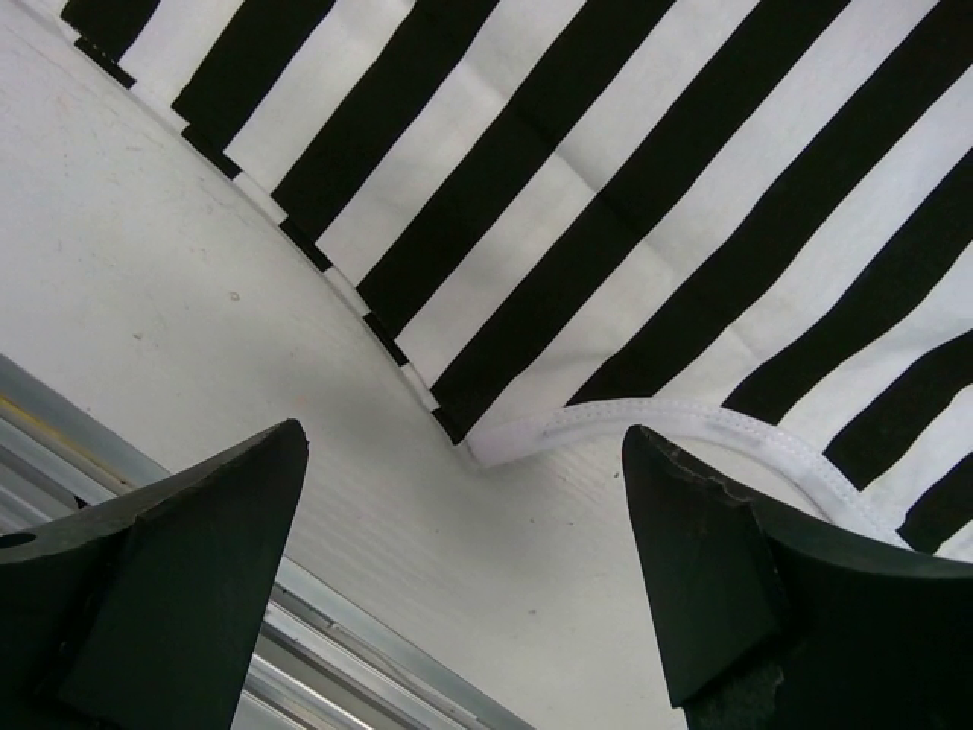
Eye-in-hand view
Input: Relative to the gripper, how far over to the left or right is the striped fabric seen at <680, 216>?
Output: My estimate is 66 mm right.
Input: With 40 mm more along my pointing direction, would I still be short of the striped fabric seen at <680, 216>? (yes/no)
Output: Yes.
